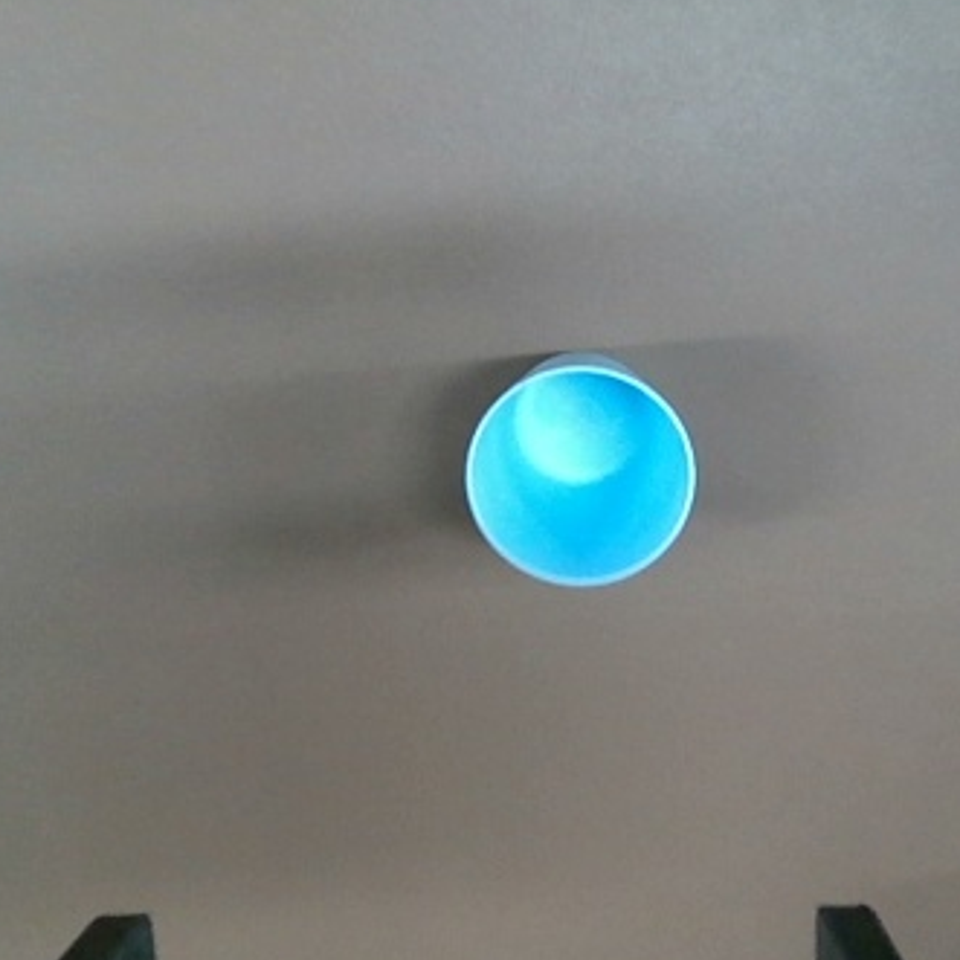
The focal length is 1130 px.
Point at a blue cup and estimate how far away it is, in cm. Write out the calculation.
Pixel: (578, 459)
Opposite edges: (502, 554), (660, 396)
Size in pixels = sqrt((660 - 502)^2 + (554 - 396)^2) = 223 px
Physical size: about 8.5 cm
Depth = focal length * physical size / size in pixels = 1130 * 8.5 / 223 = 43.1 cm
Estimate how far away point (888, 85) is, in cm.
41.2
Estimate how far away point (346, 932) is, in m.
0.543
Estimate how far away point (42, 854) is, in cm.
53.2
